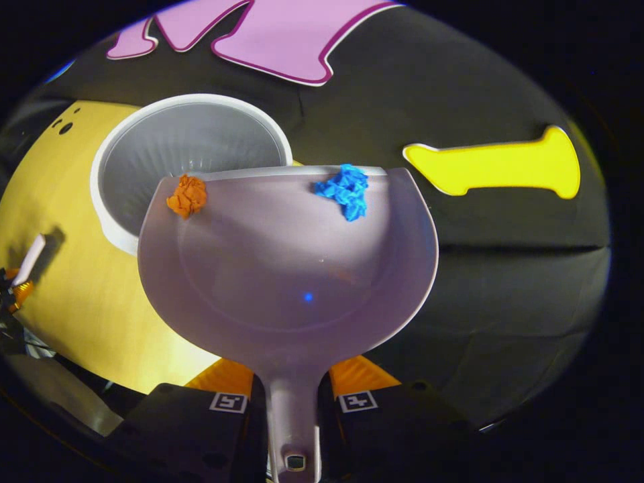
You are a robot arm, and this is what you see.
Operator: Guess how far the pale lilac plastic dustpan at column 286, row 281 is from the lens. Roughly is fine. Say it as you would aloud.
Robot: fifteen centimetres
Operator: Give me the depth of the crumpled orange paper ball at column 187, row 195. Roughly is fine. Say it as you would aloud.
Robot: fourteen centimetres
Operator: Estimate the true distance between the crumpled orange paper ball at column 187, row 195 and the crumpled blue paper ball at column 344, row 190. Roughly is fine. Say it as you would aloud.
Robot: twelve centimetres
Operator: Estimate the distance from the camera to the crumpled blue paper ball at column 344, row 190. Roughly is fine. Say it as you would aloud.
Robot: sixteen centimetres
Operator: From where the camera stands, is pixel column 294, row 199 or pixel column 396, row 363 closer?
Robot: pixel column 294, row 199
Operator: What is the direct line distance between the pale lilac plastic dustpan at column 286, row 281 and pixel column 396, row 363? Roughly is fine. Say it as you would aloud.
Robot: seventy-two centimetres
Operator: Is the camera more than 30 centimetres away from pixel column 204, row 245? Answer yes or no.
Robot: no
